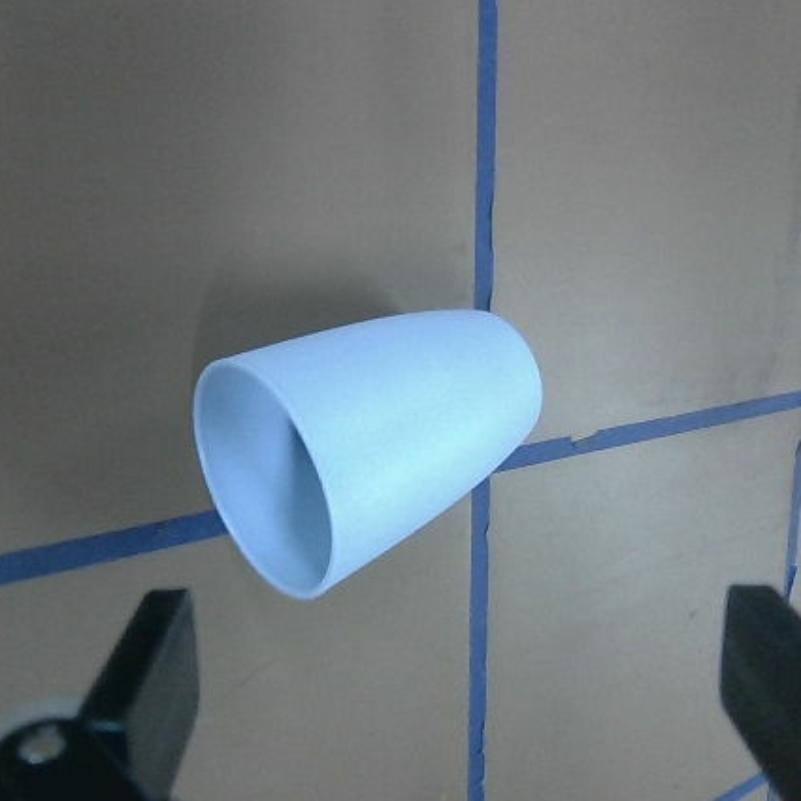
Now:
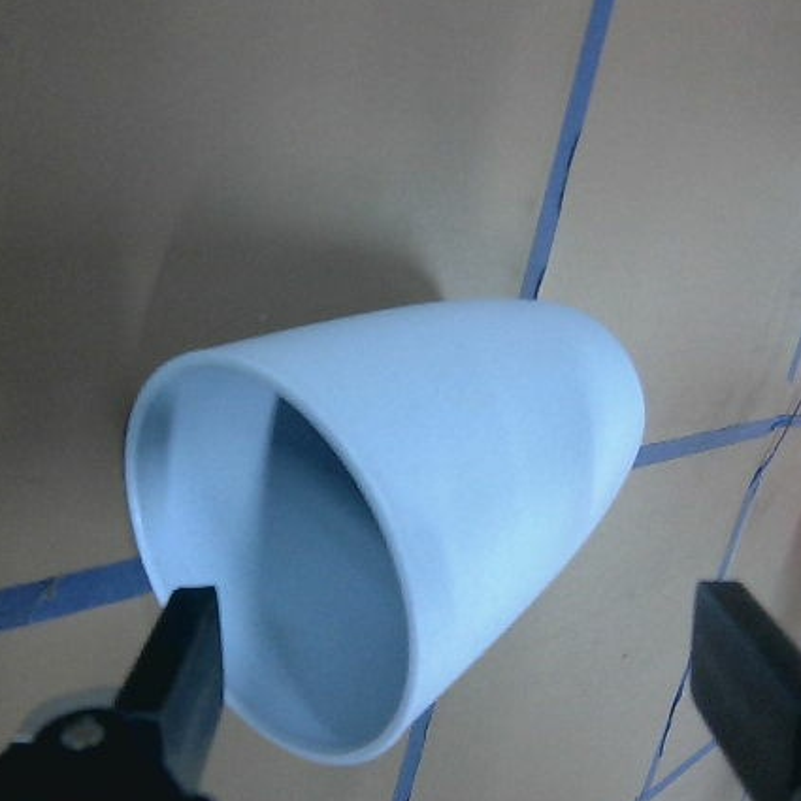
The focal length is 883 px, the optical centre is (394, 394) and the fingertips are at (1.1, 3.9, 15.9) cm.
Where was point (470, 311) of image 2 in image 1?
[400, 321]
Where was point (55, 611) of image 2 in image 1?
[170, 542]
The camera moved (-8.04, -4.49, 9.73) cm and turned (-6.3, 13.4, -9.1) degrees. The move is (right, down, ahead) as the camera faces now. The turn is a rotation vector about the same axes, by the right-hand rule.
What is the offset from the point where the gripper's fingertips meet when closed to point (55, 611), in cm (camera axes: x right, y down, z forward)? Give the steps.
In image 1: (170, 542)
Lens distortion: small
With the camera's turn undone = (170, 542) rotated by (6.3, -13.4, 9.1) degrees = (-79, 395)
Shift in y = 395 - 611 = -216 px
Pixels from centre = 395 - 394 = 1 px
Depth = (focal length * move down - pixels from centre * move ahead) / shift = (883 * (-4.49) - 1 * 9.73) / (-216) = (-3964.67 - 9.73) / (-216) = -3974.4 / (-216) = 18.4 cm
Right of the camera = (x - centre x) * depth / focal length = (55 - 394) * 18.4 / 883 = -7.1 cm
Down from the camera = (y - centre y) * depth / focal length = (611 - 394) * 18.4 / 883 = 4.5 cm
From the fingertips = (right, down, depth) - fingertips = (-7.1, 4.5, 18.4) - (1.1, 3.9, 15.9) = (-8.2, 0.6, 2.5) cm
Would closing now pinch that exact spot? no
